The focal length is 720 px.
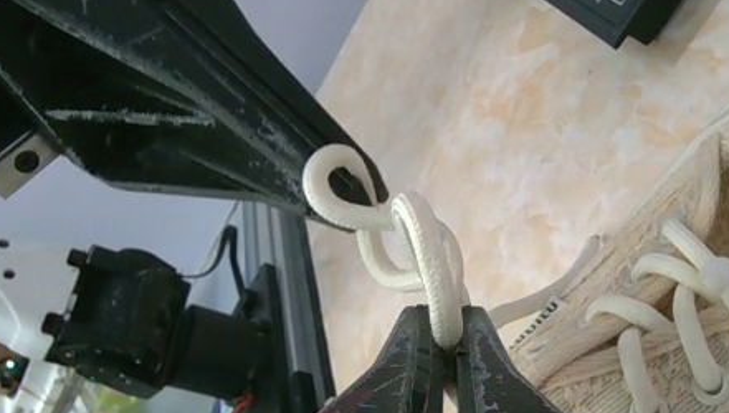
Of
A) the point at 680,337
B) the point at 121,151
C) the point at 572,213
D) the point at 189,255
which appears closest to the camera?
the point at 680,337

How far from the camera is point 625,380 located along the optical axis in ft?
0.53

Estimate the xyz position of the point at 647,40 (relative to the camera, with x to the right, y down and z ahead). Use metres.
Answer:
(0.117, -0.069, 0.283)

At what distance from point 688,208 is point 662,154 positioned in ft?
0.32

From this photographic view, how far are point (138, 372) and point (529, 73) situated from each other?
331mm

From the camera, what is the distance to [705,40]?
261 millimetres

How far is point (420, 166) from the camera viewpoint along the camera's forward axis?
453 mm

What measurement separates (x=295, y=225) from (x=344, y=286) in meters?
0.16

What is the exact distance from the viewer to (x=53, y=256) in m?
0.50

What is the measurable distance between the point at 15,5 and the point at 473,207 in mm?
251

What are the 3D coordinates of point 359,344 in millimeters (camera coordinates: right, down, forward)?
(-2, 84, 440)

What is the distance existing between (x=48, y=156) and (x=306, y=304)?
1.174 feet

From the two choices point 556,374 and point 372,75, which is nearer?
point 556,374

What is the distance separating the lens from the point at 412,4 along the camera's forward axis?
0.57 m

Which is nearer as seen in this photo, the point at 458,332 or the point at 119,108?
the point at 458,332

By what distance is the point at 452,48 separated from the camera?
47.1cm

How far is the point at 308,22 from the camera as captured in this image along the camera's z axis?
0.75m

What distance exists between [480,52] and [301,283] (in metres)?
0.24

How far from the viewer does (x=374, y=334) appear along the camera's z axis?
0.43 meters

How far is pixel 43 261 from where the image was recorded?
0.49 meters

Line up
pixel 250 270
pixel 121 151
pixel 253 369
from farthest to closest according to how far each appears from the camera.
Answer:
pixel 250 270, pixel 253 369, pixel 121 151

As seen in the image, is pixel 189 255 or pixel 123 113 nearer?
pixel 123 113

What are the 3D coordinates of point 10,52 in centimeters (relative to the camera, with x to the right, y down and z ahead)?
(-7.7, -3.4, 17.1)
